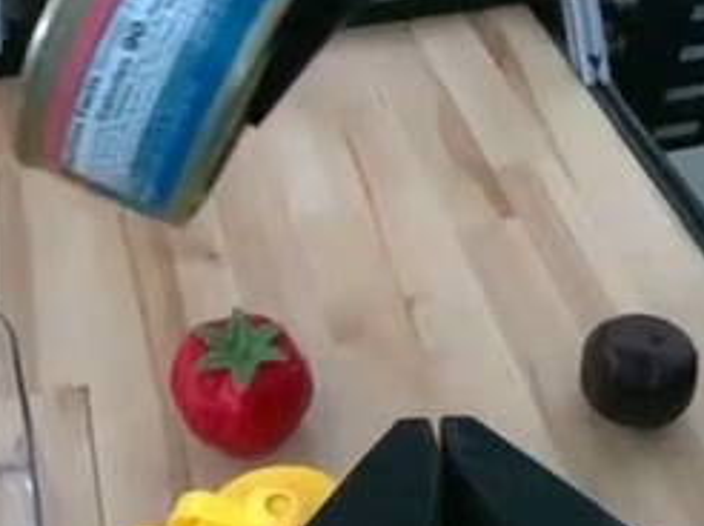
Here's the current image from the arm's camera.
Keeping the red tomato located at (241, 381) where it is, which way must the dark round fruit located at (636, 350) be moved to reach it, right or left?
(A) right
(B) left
-> B
Is the dark round fruit located at (636, 350) too wide to go between the gripper's fingers at their full opening of 10 centimetres?
(A) Yes
(B) No
-> B
Is the width of the red tomato located at (241, 381) greater than 4.2 centimetres?
(A) No
(B) Yes
-> B
